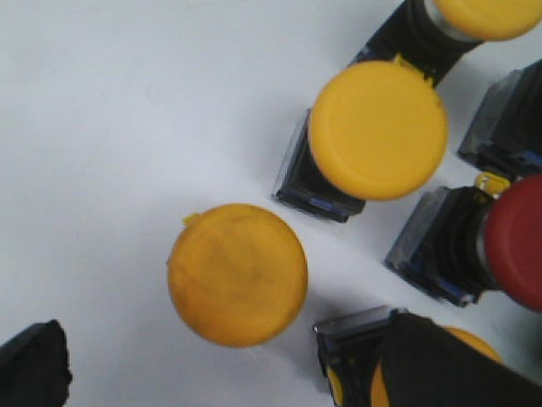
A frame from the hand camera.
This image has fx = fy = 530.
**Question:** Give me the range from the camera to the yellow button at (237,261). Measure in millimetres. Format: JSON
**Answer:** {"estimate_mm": 141}

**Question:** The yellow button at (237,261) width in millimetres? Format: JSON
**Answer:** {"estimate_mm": 38}

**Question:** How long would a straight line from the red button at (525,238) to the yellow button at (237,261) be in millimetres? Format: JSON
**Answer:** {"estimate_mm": 79}

